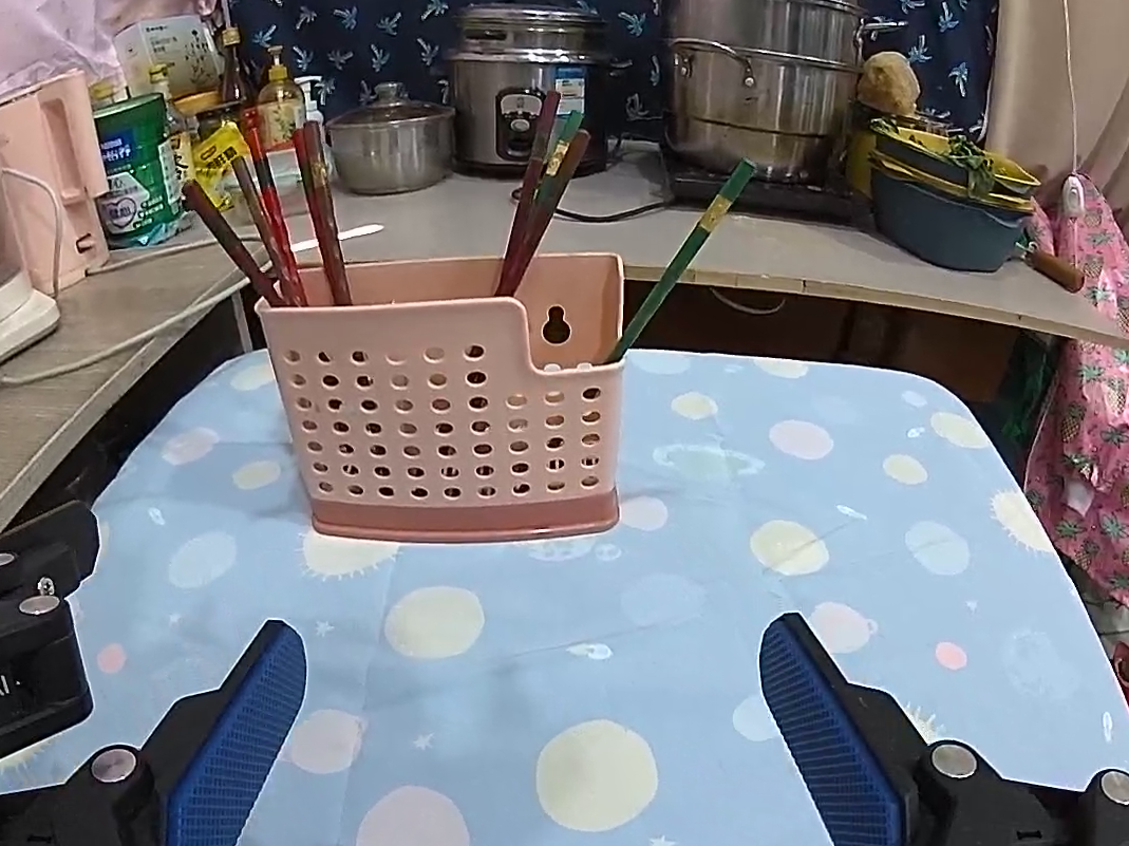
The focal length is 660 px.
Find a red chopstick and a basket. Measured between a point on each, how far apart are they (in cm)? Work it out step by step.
Red chopstick: pixel (309, 139), depth ≈ 31.0 cm
Basket: pixel (451, 411), depth ≈ 32.4 cm
Difference in the image plane ≈ 16.9 cm
Depth difference = 32.4 − 31.0 = 1.4 cm
Straight-line distance = √(difference in the image plane² + depth difference²) = √(16.9² + 1.4²) = 17.0 cm
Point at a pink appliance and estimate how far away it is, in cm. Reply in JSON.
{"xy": [45, 125], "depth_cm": 48.9}
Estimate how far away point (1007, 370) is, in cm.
74.7
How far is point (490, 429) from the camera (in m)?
0.332
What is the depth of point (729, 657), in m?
0.300
